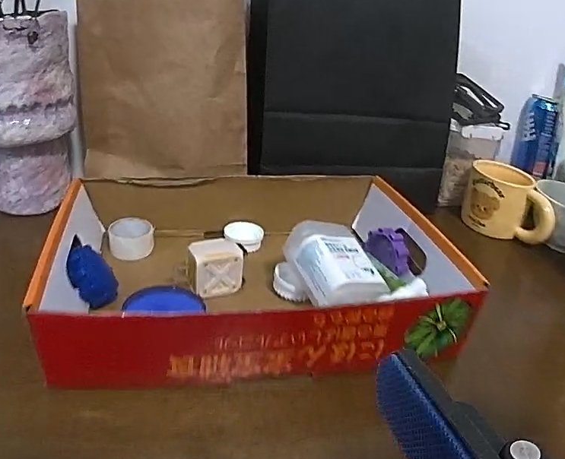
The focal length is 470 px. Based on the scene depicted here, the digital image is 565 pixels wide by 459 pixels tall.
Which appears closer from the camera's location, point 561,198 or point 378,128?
point 378,128

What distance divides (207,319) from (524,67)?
2.331ft

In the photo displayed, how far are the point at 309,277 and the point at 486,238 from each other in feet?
1.031

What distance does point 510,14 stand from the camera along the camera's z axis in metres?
0.646

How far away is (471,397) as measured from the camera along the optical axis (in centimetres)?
32.2

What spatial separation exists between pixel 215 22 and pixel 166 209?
22.5 centimetres

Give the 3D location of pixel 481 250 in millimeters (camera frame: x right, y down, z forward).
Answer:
(248, 26, 541)

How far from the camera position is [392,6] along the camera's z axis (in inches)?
19.44

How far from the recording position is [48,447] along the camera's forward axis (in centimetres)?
23.6

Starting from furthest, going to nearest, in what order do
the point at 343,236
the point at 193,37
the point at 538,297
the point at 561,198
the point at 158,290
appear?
the point at 561,198, the point at 193,37, the point at 538,297, the point at 343,236, the point at 158,290

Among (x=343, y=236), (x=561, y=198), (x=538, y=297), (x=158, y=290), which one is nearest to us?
(x=158, y=290)

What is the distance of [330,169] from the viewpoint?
558 mm

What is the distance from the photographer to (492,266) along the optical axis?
1.667ft

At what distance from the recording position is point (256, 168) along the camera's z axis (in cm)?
54.9

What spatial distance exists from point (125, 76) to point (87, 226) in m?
0.200

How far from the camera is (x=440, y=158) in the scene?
0.589 m

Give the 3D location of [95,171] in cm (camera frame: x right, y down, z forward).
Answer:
(-22.8, -7.2, 54.0)

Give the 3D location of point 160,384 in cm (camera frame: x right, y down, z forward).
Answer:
(-7.8, 10.5, 29.5)

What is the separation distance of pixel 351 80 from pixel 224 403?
1.252ft

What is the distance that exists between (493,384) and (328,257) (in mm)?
174

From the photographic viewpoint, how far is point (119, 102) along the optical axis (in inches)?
20.24

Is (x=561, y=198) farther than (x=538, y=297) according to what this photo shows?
Yes

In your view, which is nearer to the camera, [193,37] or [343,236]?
[343,236]
